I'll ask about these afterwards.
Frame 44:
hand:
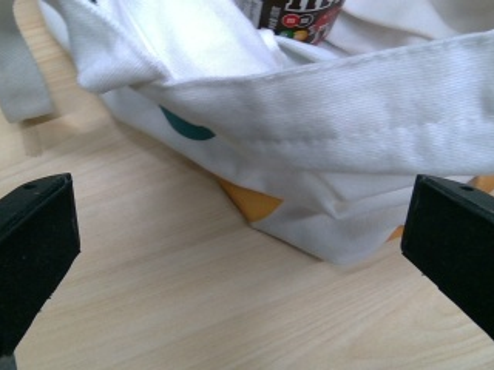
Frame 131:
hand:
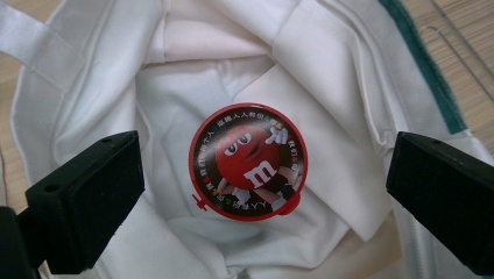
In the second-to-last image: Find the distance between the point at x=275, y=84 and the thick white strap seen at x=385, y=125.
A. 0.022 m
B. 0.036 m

B

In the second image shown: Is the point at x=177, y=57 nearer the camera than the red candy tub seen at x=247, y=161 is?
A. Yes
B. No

B

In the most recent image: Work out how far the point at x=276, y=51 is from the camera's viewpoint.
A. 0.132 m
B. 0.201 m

B

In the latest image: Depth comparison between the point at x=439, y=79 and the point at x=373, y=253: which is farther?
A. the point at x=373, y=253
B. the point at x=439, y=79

A

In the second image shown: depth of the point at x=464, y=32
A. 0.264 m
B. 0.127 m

A

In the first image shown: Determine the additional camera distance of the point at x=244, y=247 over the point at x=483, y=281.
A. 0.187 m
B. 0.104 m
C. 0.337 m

B

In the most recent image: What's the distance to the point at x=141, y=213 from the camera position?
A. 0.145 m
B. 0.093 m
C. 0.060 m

A

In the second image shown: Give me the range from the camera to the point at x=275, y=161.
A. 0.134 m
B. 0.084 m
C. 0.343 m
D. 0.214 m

A

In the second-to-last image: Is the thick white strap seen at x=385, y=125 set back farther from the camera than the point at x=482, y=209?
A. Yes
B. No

A

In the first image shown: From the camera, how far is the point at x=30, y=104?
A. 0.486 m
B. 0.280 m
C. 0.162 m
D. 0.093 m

C

